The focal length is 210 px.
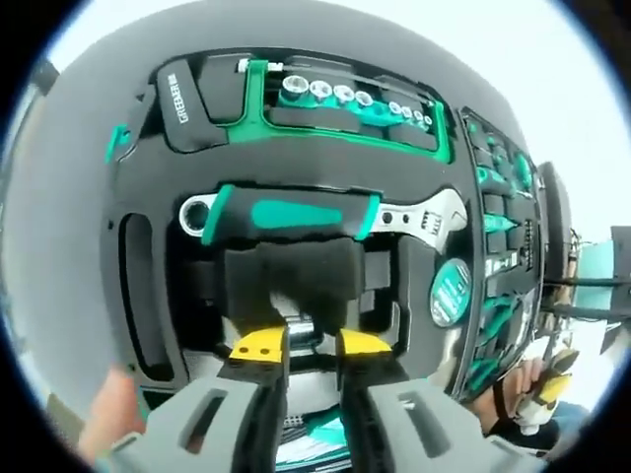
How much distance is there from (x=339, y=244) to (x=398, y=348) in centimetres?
8.1

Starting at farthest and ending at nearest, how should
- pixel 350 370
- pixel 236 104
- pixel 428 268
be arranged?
pixel 428 268, pixel 236 104, pixel 350 370

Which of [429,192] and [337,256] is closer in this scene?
[337,256]

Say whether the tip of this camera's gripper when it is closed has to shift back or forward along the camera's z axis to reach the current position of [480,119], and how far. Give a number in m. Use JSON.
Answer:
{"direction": "forward", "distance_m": 0.050}

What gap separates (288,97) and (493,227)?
217 mm

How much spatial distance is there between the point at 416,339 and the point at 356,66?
8.21 inches

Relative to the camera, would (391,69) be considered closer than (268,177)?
No

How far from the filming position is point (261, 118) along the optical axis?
3.95 inches

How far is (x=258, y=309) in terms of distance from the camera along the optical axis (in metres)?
0.094

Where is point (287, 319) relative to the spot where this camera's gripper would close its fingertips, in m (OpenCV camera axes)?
(-0.014, -0.009, -0.026)

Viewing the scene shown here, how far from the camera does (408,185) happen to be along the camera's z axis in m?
0.122

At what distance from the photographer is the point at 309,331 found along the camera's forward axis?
101 millimetres

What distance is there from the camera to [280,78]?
106mm

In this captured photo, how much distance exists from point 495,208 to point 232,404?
0.835 ft

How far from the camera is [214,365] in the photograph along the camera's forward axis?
8.6 cm

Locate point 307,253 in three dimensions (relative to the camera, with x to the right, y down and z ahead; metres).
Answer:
(-0.006, 0.008, 0.101)

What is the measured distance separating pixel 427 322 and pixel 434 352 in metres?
0.032

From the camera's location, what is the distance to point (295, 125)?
0.347ft

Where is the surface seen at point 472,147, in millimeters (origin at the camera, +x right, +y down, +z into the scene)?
(161, -94, 161)

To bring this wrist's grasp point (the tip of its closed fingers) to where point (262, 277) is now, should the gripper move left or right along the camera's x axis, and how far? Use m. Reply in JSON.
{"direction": "left", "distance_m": 0.024}

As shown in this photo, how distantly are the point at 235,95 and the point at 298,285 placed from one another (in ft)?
0.378

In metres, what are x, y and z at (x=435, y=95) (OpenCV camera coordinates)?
(0.116, -0.142, 0.150)

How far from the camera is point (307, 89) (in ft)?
0.343

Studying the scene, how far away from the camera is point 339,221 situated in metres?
0.107

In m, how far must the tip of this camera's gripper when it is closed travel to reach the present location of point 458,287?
0.109

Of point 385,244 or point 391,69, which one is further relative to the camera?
point 391,69

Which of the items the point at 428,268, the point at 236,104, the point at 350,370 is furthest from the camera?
the point at 428,268
